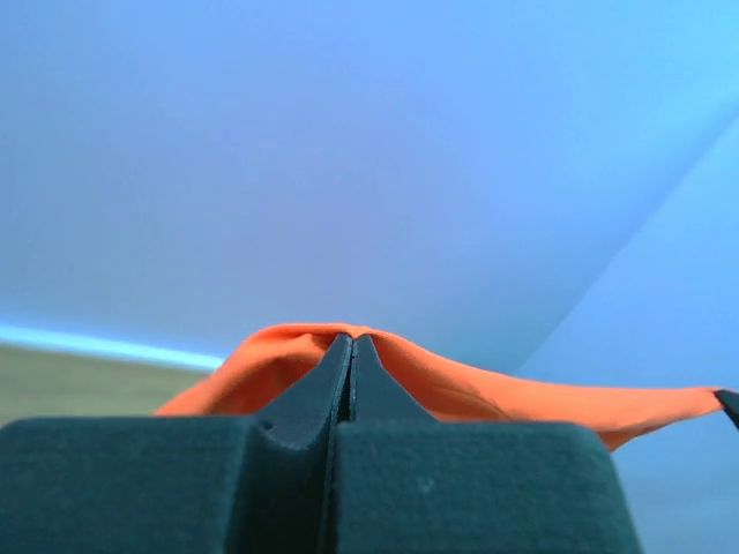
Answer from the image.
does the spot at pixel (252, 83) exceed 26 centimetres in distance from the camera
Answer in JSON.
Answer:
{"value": true}
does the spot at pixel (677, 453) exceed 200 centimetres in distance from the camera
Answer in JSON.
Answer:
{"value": false}
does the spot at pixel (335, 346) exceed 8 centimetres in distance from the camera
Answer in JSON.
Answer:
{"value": true}
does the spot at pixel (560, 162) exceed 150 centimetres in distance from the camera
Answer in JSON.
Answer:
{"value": false}
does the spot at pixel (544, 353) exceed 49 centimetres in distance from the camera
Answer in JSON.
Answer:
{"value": true}
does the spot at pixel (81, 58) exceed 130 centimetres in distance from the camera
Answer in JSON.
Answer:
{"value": false}
